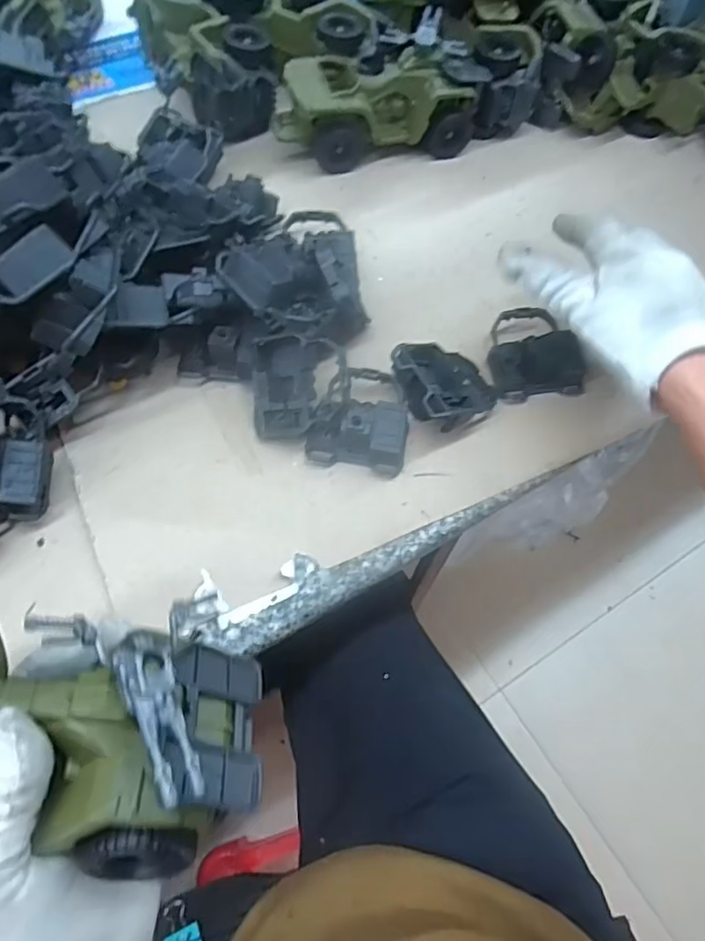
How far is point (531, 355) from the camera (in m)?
0.429
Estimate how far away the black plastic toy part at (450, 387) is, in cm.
43.0
